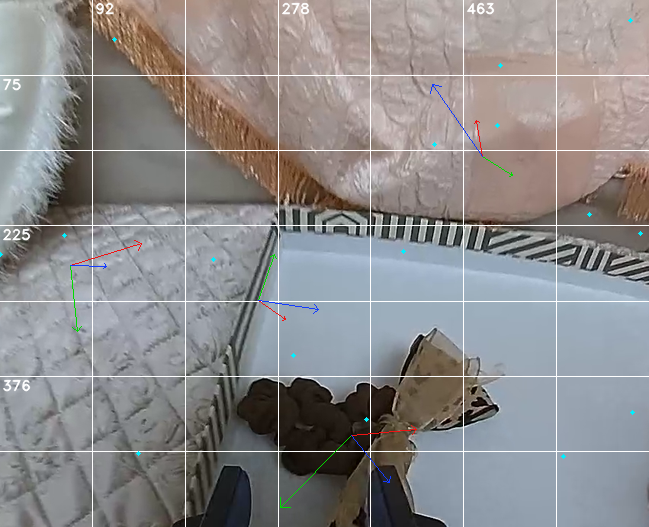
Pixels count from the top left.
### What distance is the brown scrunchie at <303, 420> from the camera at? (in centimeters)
Approximately 21.0 centimetres.

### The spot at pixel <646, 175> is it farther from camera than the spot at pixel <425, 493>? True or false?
True

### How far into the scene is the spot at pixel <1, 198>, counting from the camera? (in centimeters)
Depth: 28.8 centimetres.

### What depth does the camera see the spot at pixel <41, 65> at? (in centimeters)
It's about 28.9 centimetres away.

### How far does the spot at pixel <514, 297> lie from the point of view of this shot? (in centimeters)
It's 31.1 centimetres away.

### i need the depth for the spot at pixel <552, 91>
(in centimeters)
The camera is 31.2 centimetres from the spot at pixel <552, 91>.

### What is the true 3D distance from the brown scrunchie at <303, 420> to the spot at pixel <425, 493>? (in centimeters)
Roughly 7.0 centimetres in a straight line.

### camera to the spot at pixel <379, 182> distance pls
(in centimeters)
Around 36.2 centimetres.

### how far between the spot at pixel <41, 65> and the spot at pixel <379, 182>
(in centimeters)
Looks like 28.1 centimetres.

